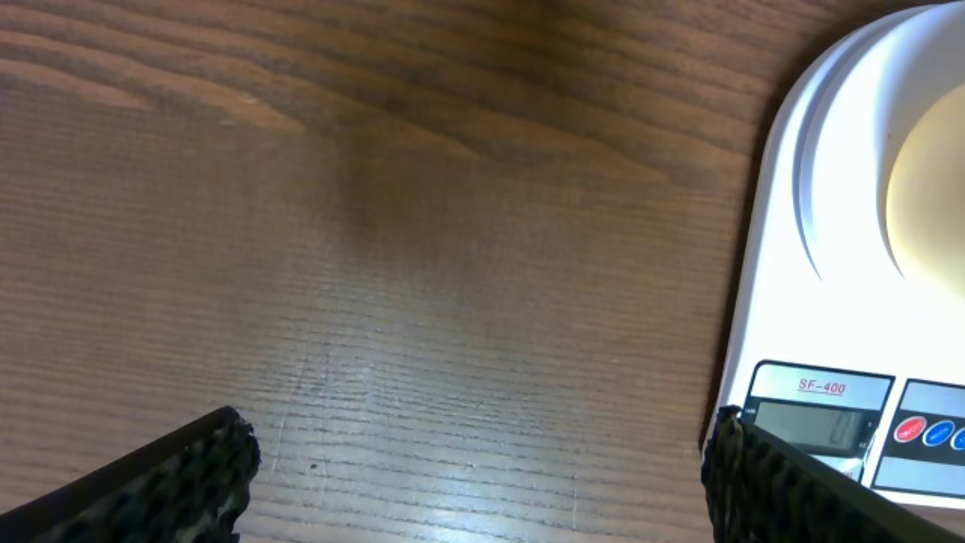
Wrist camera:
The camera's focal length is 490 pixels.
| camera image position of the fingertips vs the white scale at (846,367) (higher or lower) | Lower |
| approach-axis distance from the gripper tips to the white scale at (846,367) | 10 centimetres |
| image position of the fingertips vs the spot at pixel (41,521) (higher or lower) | Higher |
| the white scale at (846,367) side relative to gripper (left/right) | Right |
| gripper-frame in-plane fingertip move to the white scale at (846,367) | Right: 16 centimetres; down: 6 centimetres |
